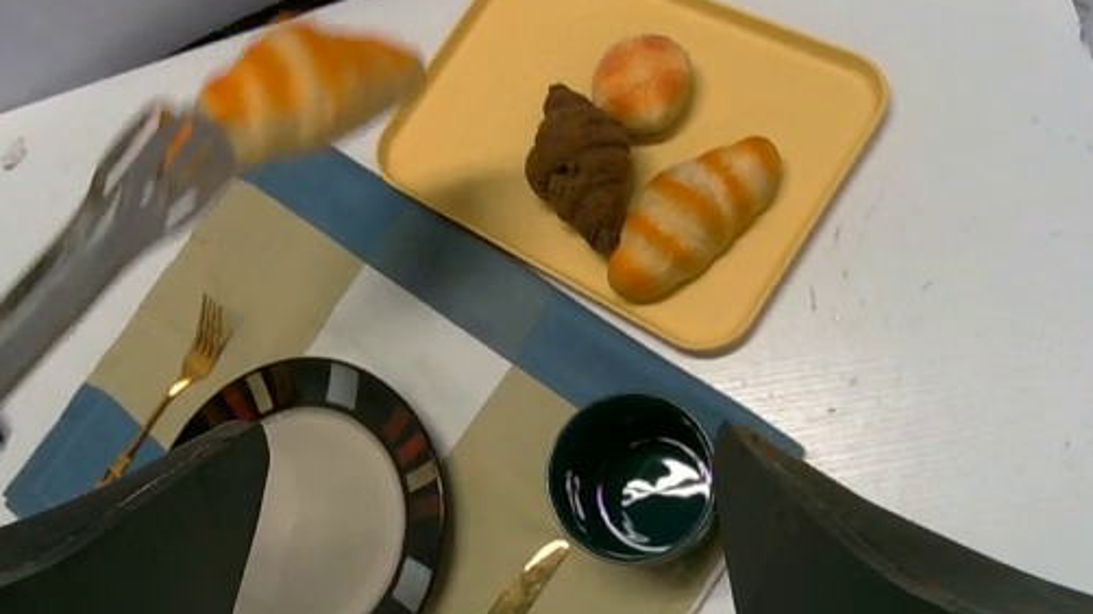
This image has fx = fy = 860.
Which of the dark croissant seen at (578, 164) or the striped golden bread roll seen at (305, 79) is the shorter distance from the camera?
=> striped golden bread roll
Give your best guess for how wide the round bun seen at (643, 79) is. Use cm. Digits only.
=> 6.5
